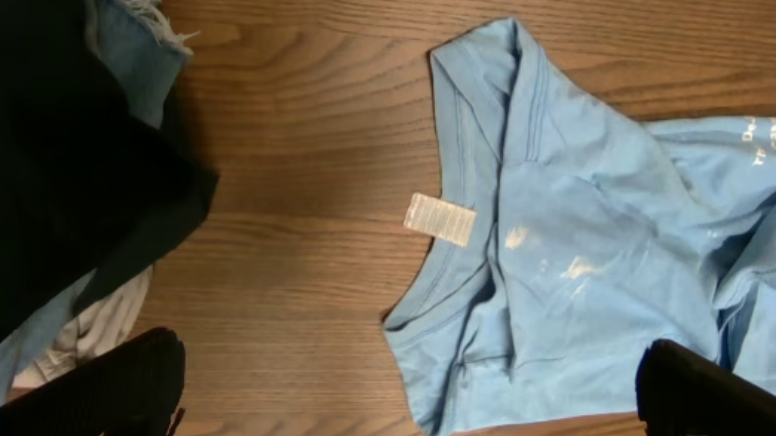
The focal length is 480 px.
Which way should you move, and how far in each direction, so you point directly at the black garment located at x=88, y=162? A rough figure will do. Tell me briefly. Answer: Move 10 cm to the left and 1 cm up.
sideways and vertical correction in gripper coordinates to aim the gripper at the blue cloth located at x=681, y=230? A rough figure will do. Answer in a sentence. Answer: The gripper should go 21 cm to the right and 13 cm down.
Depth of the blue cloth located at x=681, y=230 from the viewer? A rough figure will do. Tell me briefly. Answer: Depth: 38 cm.
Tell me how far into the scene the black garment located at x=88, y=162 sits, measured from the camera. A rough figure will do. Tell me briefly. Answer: 15 cm or so.
